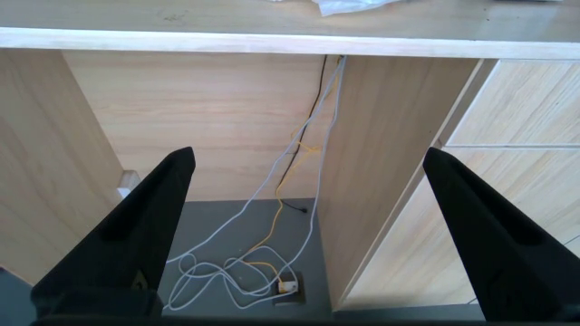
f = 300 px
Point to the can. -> Not found.
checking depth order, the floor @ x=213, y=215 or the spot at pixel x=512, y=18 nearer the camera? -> spot at pixel x=512, y=18
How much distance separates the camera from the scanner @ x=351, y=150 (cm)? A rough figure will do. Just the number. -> Scanner not found.
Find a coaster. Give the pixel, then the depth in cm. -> Not found.
